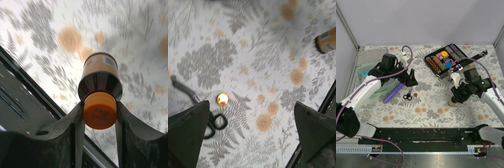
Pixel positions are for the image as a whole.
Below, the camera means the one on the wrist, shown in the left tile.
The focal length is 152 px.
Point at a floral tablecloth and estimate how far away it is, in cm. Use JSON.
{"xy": [147, 42], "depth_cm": 24.8}
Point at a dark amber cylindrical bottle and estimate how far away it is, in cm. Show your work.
Position in the image: (100, 78)
Edge pixels: (78, 90), (122, 90)
Apparent size = 122 - 78 = 44 px
Physical size: about 4.3 cm
Distance = focal length * physical size / apparent size = 152 * 4.3 / 44 = 14.9 cm
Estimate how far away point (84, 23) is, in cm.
25.0
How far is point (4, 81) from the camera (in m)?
0.304
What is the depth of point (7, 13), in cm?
26.0
